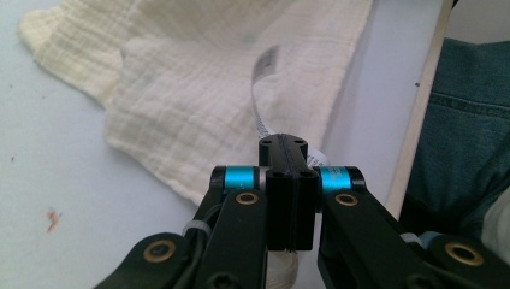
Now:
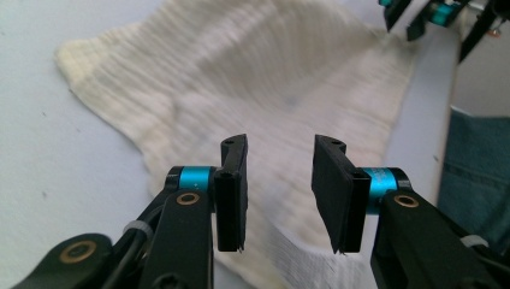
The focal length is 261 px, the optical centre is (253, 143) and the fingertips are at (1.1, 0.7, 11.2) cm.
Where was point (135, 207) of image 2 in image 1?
[98, 161]
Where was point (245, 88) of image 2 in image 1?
[197, 29]
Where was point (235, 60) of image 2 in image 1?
[184, 2]
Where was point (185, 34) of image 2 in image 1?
out of view
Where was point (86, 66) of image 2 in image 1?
[47, 34]
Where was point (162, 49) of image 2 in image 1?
[117, 5]
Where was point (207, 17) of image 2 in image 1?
out of view
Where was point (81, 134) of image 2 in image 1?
[46, 100]
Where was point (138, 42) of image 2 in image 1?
[93, 1]
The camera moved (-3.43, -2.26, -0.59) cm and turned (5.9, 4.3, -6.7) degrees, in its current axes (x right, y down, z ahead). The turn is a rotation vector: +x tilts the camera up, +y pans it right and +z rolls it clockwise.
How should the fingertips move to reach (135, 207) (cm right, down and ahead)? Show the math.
Same point in image 1: (98, 161)
Lens distortion: small
Without the rotation = (98, 161) rotated by (-5.9, -4.3, 6.7) degrees = (66, 169)
Shift in x = 66 - 135 = -69 px
Pixels from centre = 66 - 253 = -187 px
Depth = (focal length * move right - pixels from centre * move ahead) / shift = (261 * (-3.43) - (-187) * (-0.59)) / (-69) = (-895.23 - 110.33) / (-69) = -1005.56 / (-69) = 14.6 cm
Right of the camera = (x - centre x) * depth / focal length = (135 - 253) * 14.6 / 261 = -6.6 cm
Down from the camera = (y - centre y) * depth / focal length = (207 - 143) * 14.6 / 261 = 3.6 cm
Offset = (right, down, depth) - fingertips = (-6.6, 3.6, 14.6) - (1.1, 0.7, 11.2) = (-7.7, 2.9, 3.4) cm
Between the fingers? no
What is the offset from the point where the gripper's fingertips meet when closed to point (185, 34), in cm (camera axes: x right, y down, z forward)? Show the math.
Same point in image 1: out of view, so can't triangulate
Depth ~ 22.3 cm
Right of the camera = (x - centre x) * depth / focal length = (185 - 253) * 22.3 / 261 = -5.8 cm
Down from the camera = (y - centre y) * depth / focal length = (34 - 143) * 22.3 / 261 = -9.3 cm
Offset = (right, down, depth) - fingertips = (-5.8, -9.3, 22.3) - (1.1, 0.7, 11.2) = (-6.9, -10.0, 11.1) cm
Between the fingers? no
